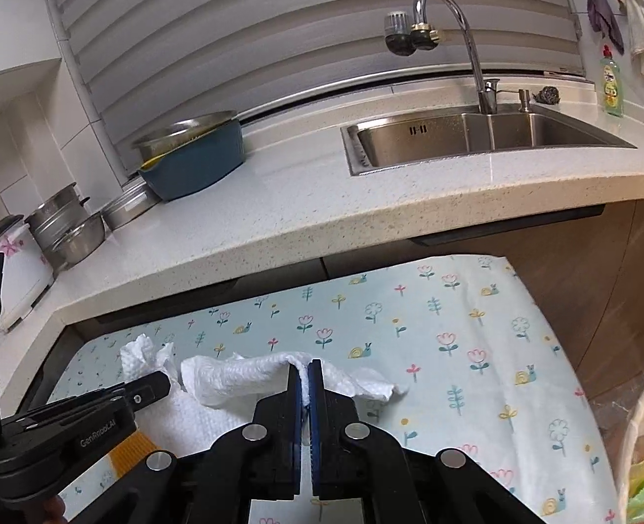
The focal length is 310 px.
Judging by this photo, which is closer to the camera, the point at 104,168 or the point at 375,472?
the point at 375,472

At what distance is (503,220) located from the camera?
0.992 feet

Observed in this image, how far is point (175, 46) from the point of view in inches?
26.09

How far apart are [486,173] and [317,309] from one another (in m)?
0.249

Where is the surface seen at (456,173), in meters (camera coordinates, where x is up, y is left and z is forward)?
(0.107, -0.159, 0.328)

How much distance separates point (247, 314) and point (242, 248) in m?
0.075

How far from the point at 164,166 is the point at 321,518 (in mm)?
662

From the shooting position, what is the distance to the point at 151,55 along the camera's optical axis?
667mm

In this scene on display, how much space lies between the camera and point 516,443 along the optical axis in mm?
140

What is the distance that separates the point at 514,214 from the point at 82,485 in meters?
0.556

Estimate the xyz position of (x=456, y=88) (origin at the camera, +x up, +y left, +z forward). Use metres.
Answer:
(0.493, -0.376, 0.699)

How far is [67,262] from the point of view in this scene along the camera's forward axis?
1.940 feet

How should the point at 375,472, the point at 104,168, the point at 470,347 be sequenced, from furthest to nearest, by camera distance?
the point at 104,168
the point at 470,347
the point at 375,472

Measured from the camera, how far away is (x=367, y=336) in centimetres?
25.9

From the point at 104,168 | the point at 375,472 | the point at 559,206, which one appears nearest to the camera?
the point at 375,472

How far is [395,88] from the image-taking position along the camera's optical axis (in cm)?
73.2

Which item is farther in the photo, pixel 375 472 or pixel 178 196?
pixel 178 196

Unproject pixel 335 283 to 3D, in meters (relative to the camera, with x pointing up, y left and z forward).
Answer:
(-0.024, -0.015, 0.334)

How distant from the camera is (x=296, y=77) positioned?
0.751 meters

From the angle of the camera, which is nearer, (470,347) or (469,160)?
(470,347)

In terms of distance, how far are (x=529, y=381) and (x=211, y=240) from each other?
366 millimetres

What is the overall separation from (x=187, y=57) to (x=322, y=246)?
31.19 inches

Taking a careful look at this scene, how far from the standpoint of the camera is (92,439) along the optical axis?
0.251 feet
